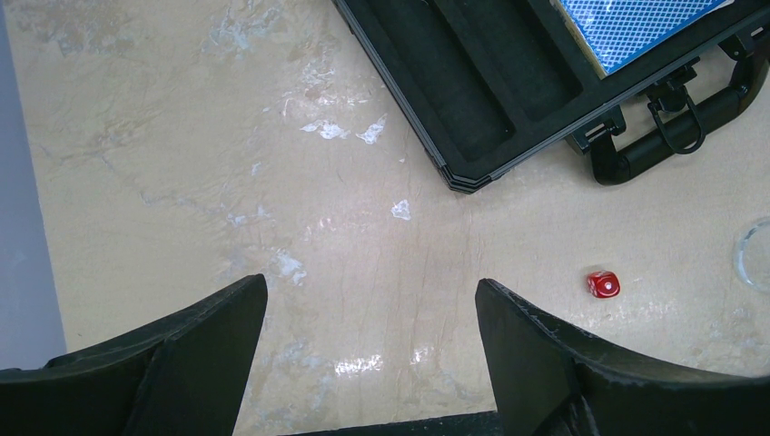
[request] The red die @ (602, 279) is to the right of the end effector, true? (Y/N)
[reply] Y
[request] Compute the distance along the gripper's forward axis from the finger tips to the red die @ (602, 279). Answer in m.
[reply] 0.087m in the pointing direction.
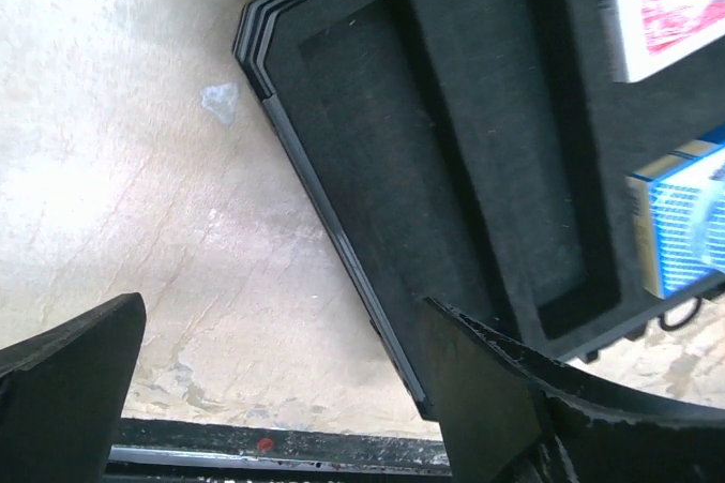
[request] The lid @ (466, 135) is to the right of the end effector, true? (Y/N)
[reply] Y
[request] Compute the distance along the gripper's forward axis from the finger tips to the lid @ (466, 135). Answer in m.
[reply] 0.057m in the pointing direction.
